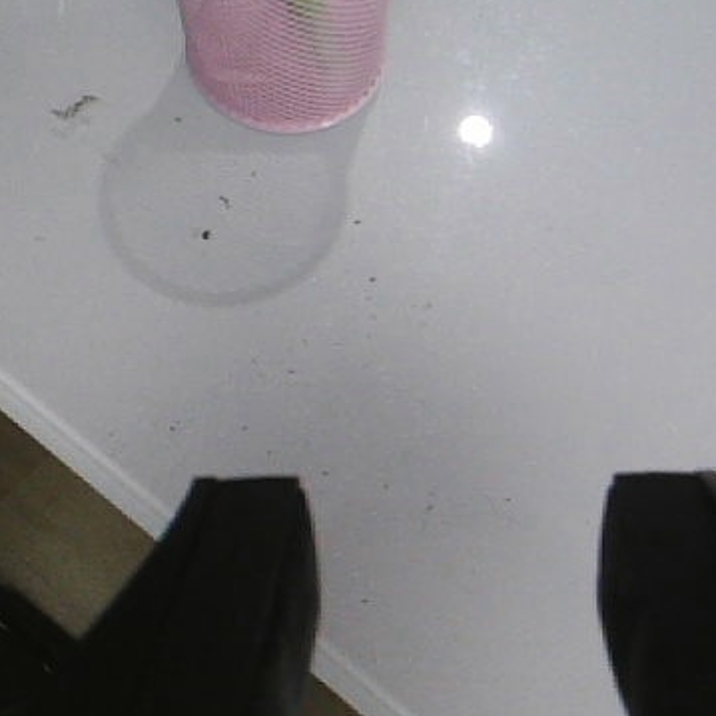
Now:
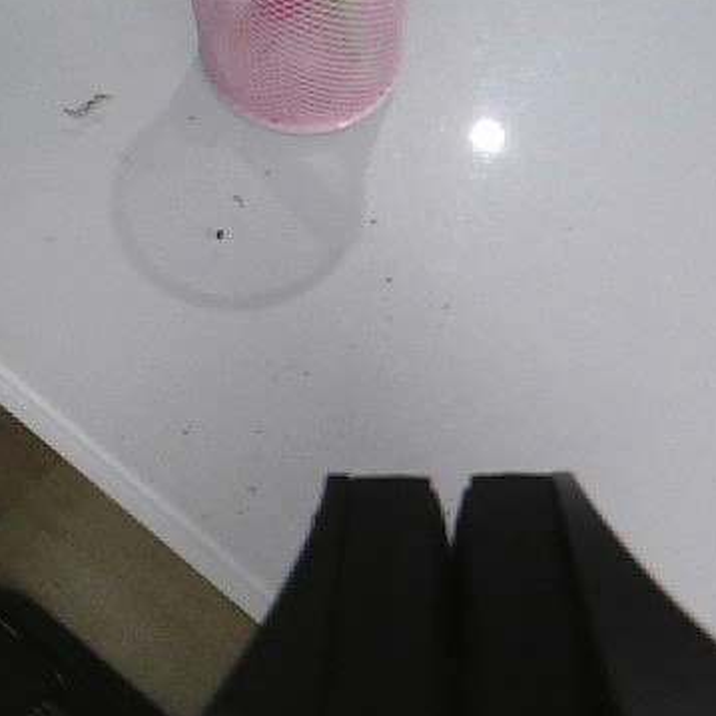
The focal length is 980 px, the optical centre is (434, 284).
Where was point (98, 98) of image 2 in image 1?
[86, 100]
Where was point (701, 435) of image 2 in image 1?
[677, 431]
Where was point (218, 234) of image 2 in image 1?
[204, 234]
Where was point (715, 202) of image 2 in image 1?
[692, 202]
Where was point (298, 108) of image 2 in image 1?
[283, 109]
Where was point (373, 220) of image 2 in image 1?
[357, 219]
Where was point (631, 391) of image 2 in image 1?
[609, 388]
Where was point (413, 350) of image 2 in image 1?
[396, 347]
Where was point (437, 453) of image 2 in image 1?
[421, 452]
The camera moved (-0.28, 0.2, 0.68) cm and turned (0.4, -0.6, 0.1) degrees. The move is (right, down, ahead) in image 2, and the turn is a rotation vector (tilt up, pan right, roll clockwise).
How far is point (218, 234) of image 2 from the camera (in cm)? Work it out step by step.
Match in image 1: (204, 234)
Lens distortion: small
With the camera's turn undone = (204, 234) rotated by (-0.4, 0.6, -0.1) degrees = (215, 241)
Shift in y = 241 − 234 = 7 px, too small to triangulate
Estimated depth ≈ 37.1 cm
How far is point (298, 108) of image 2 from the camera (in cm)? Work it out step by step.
Match in image 1: (283, 109)
Lens distortion: small
With the camera's turn undone = (283, 109) rotated by (-0.4, 0.6, -0.1) degrees = (293, 117)
Shift in y = 117 − 108 = 9 px, too small to triangulate
Estimated depth ≈ 37.9 cm
